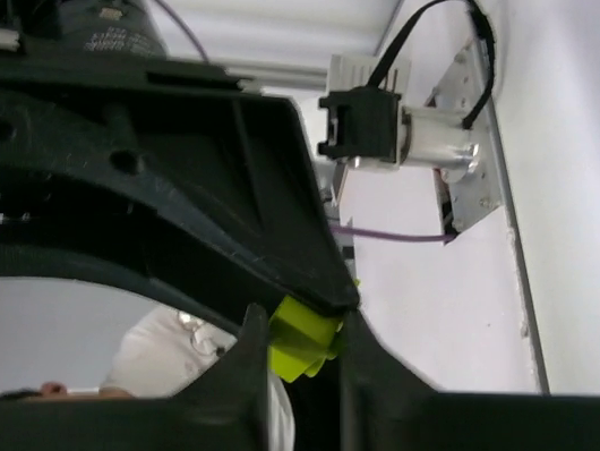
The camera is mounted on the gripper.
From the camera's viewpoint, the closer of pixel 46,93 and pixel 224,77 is pixel 46,93.
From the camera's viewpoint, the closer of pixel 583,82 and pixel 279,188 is pixel 279,188.
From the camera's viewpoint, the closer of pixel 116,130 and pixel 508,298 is pixel 116,130.
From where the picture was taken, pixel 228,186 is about 15 cm away.
